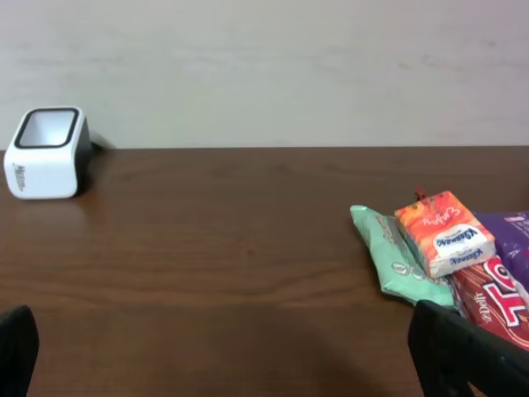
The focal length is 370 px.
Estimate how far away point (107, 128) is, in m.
0.593
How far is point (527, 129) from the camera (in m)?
0.622
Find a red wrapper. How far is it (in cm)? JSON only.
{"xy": [488, 300], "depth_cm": 28.1}
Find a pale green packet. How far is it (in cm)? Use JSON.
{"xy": [405, 281], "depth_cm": 31.1}
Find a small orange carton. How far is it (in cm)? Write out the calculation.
Pixel: (453, 241)
Opposite edges: (417, 250), (473, 216)
Apparent size = √((473 − 417)² + (250 − 216)²) = 66 px
True size ≈ 5.3 cm
Depth = focal length × true size / apparent size = 370 × 5.3 / 66 = 29.7 cm
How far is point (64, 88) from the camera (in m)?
0.558
